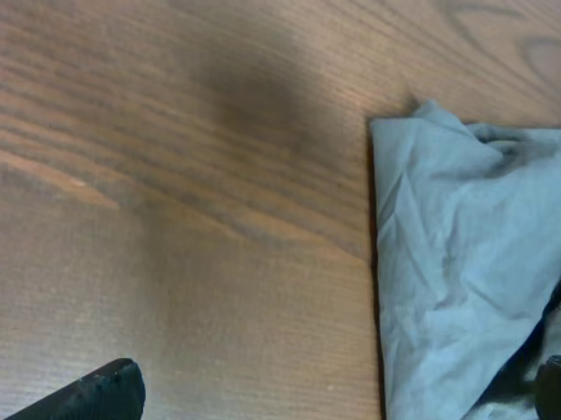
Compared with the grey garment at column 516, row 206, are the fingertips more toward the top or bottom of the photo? Bottom.
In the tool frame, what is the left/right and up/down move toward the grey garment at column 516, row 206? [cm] Right by 14.4 centimeters / down by 6.0 centimeters.
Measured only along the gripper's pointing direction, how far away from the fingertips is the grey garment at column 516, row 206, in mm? 247 millimeters.
